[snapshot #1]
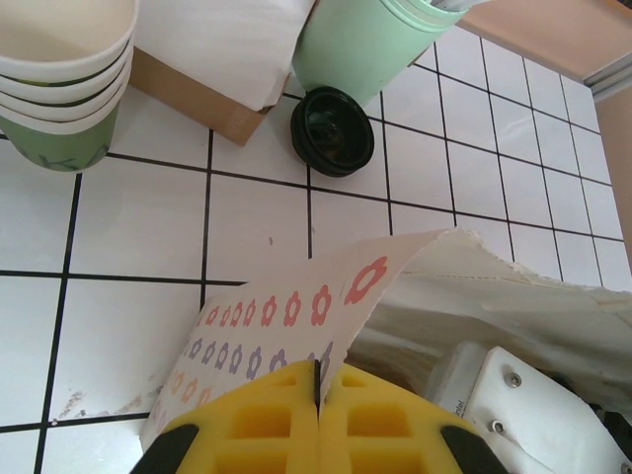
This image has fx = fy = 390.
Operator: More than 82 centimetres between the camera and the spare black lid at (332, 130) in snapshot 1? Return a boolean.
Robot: false
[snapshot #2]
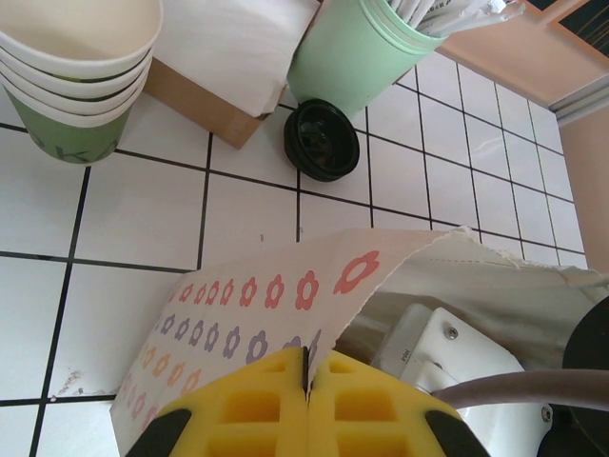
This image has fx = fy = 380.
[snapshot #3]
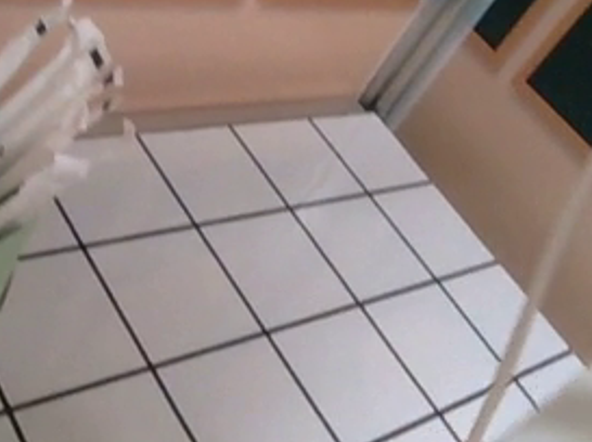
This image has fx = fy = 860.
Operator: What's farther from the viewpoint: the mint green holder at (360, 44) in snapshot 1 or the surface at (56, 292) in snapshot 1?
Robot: the mint green holder at (360, 44) in snapshot 1
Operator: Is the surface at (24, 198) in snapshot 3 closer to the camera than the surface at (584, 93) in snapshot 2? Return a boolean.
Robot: true
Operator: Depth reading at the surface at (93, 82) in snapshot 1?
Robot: roughly 19.4 centimetres
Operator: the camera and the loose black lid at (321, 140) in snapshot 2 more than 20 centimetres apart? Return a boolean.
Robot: true
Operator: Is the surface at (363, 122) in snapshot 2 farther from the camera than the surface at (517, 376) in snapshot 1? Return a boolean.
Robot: true
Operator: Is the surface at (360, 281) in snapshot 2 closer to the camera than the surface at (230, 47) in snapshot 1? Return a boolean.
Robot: true
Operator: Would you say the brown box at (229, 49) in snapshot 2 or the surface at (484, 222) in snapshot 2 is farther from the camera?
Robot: the surface at (484, 222) in snapshot 2
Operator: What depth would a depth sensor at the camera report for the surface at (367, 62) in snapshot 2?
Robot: roughly 36.2 centimetres
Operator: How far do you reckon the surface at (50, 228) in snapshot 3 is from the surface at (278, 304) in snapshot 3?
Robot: roughly 17.4 centimetres
